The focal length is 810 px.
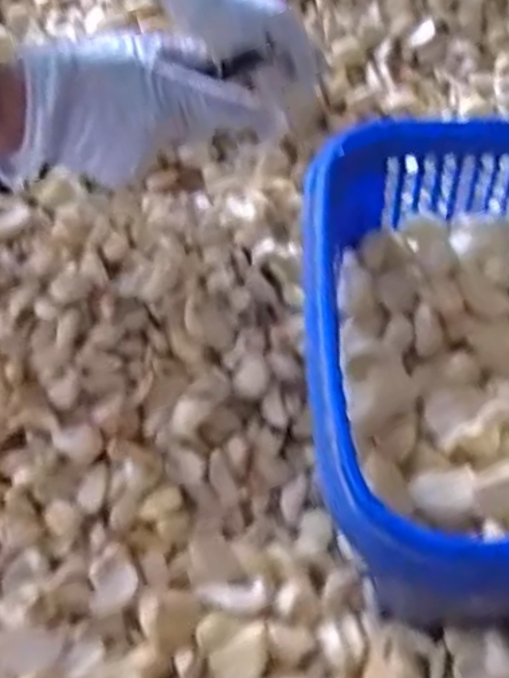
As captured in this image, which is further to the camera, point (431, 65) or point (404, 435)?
point (431, 65)

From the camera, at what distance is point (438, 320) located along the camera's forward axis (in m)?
0.414

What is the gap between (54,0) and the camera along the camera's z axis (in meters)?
0.708

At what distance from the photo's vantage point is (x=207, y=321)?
50.0 centimetres

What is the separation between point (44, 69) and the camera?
447mm

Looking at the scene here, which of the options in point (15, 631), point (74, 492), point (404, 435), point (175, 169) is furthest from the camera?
point (175, 169)

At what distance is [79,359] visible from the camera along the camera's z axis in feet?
1.586

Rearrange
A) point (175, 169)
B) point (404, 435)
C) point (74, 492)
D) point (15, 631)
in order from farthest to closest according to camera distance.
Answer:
point (175, 169) → point (74, 492) → point (15, 631) → point (404, 435)

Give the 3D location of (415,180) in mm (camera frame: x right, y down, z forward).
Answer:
(88, -86, 431)

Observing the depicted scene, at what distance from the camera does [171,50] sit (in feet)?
1.589

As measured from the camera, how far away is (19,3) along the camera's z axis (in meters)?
0.708

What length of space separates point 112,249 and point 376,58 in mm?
294

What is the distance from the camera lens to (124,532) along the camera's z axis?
452 millimetres

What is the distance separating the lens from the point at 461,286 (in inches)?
16.12

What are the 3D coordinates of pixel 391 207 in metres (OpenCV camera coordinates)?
(0.076, -0.073, 0.441)

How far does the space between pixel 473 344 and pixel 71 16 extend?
50.2 cm

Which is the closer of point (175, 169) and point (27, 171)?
point (27, 171)

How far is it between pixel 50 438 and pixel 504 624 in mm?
259

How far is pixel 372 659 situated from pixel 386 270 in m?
0.190

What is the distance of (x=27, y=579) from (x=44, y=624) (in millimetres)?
30

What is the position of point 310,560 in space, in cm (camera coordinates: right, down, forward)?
(3.2, 11.6, 45.4)

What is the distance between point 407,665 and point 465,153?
0.260m
